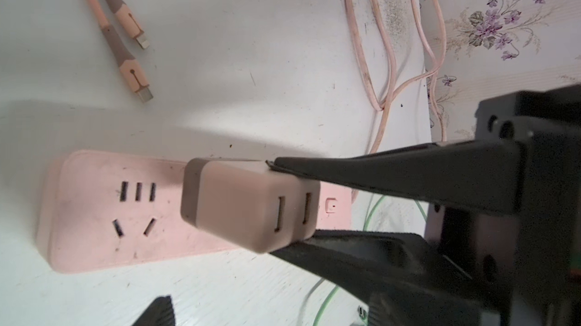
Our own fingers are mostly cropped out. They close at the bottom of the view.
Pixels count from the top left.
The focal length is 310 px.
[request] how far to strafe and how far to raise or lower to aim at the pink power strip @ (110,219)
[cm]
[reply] left by 6.8 centimetres / up by 0.1 centimetres
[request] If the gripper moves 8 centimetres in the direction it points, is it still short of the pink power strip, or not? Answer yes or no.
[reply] no
